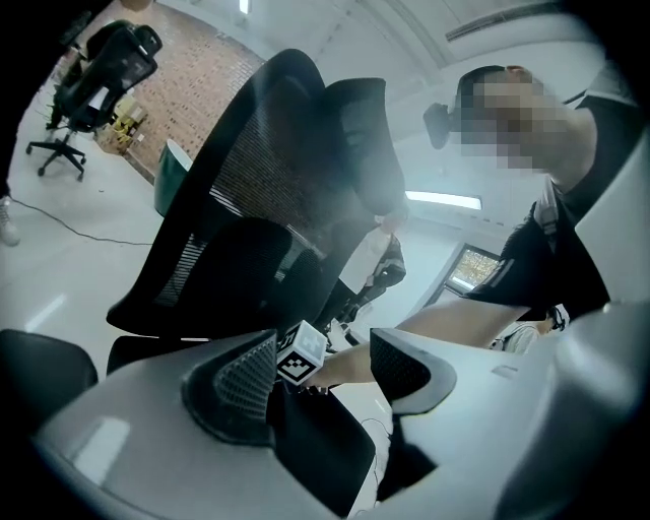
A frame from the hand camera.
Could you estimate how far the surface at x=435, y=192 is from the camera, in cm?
~179.3 centimeters.
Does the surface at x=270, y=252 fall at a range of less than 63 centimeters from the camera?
Yes.
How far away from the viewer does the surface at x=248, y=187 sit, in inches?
~7.5 inches.
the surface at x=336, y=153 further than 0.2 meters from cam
Yes.
